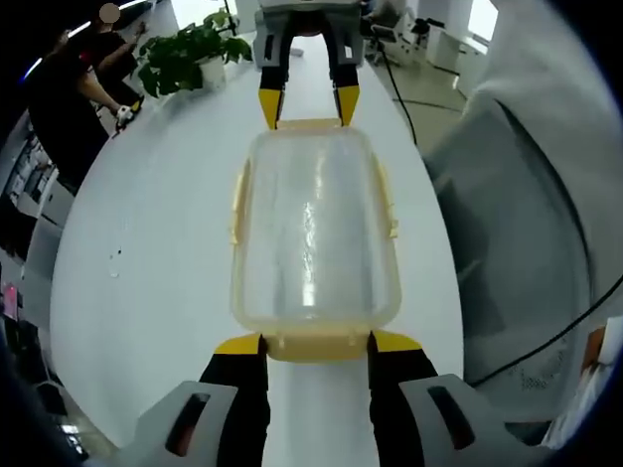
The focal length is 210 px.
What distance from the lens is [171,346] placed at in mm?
224

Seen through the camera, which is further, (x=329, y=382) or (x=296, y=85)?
(x=296, y=85)

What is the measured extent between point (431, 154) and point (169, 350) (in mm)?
534

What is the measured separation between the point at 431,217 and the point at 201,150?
0.453 metres

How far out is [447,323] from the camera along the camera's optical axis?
0.701 feet

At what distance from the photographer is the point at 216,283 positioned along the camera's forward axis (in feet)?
0.855

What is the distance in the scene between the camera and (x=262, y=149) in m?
0.188

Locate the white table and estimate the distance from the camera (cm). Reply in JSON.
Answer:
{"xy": [142, 244], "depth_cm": 29.8}

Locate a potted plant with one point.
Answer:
(187, 56)

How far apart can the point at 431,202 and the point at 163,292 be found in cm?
44.1

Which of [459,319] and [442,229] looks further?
[442,229]

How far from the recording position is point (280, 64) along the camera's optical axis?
143 millimetres

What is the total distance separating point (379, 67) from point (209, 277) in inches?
125.98

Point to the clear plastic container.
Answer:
[313,234]

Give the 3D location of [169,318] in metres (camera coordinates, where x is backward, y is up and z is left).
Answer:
(-0.242, -0.125, 0.212)

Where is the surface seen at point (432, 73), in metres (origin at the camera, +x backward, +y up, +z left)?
(-2.126, 2.492, -1.851)

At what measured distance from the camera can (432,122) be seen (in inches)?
61.74

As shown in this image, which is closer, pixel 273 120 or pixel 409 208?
pixel 273 120

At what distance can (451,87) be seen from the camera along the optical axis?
193.3 centimetres

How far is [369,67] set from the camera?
514 millimetres

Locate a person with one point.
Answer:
[82,85]
